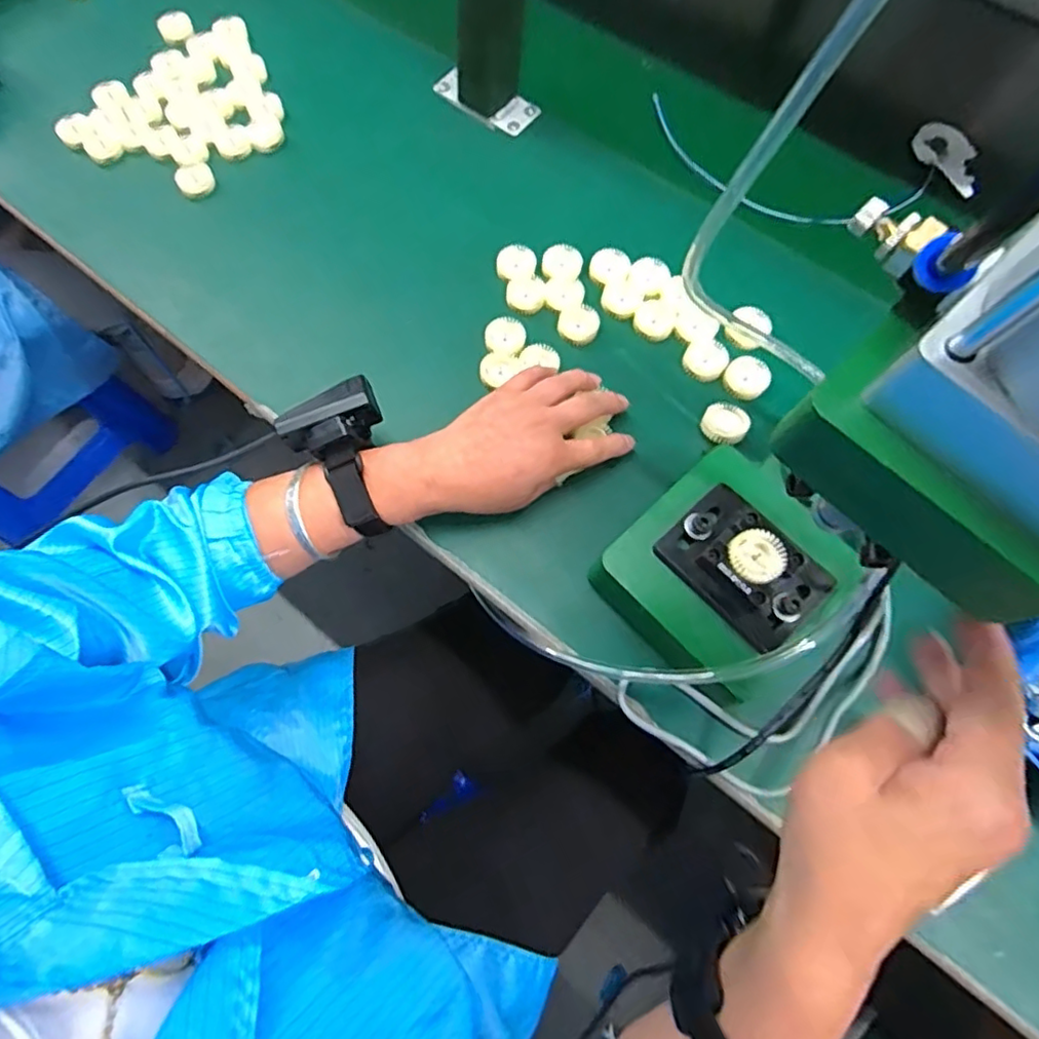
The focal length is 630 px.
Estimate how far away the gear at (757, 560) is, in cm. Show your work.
Edge pixels: (726, 556), (789, 556)
Real size ≈ 3.7 cm
Size in pixels = 789 - 726 = 63 px
Depth = focal length × real size / size in pixels = 630 × 3.7 / 63 = 37.0 cm
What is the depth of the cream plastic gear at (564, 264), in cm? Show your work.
Edge pixels: (540, 262), (583, 262)
Real size ≈ 3.5 cm
Size in pixels = 583 - 540 = 43 px
Depth = focal length × real size / size in pixels = 630 × 3.5 / 43 = 51.3 cm
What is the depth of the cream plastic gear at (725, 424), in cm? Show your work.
Edge pixels: (699, 424), (751, 424)
Real size ≈ 3.9 cm
Size in pixels = 751 - 699 = 52 px
Depth = focal length × real size / size in pixels = 630 × 3.9 / 52 = 47.2 cm
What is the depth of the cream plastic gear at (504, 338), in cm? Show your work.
Edge pixels: (483, 335), (526, 335)
Real size ≈ 3.4 cm
Size in pixels = 526 - 483 = 43 px
Depth = focal length × real size / size in pixels = 630 × 3.4 / 43 = 49.8 cm
